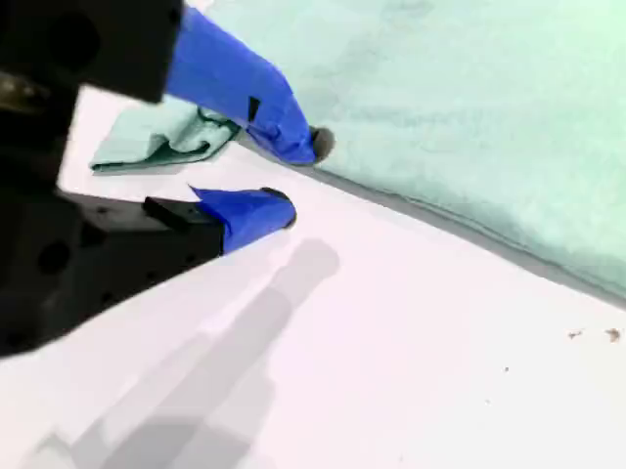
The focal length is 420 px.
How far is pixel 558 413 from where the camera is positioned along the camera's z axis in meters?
0.098

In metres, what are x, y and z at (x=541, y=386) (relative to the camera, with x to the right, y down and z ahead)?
(0.049, 0.042, 0.102)

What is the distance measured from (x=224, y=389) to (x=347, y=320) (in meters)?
0.045

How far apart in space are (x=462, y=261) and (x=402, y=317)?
0.028 metres

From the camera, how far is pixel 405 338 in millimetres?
122

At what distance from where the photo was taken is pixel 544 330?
0.364 feet

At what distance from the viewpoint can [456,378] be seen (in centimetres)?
11.0

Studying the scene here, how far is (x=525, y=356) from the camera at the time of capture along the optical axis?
0.108m

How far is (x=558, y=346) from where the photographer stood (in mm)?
107

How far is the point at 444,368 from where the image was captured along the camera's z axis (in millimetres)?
113

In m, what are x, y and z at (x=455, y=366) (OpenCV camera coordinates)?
(0.032, 0.041, 0.112)

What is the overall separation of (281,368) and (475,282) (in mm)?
66

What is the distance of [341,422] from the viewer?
113mm

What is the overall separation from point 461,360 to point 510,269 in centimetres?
3.4

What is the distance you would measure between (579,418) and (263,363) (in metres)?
0.085

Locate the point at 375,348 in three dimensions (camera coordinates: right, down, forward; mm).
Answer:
(12, 39, 123)

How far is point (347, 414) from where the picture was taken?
11.4 cm
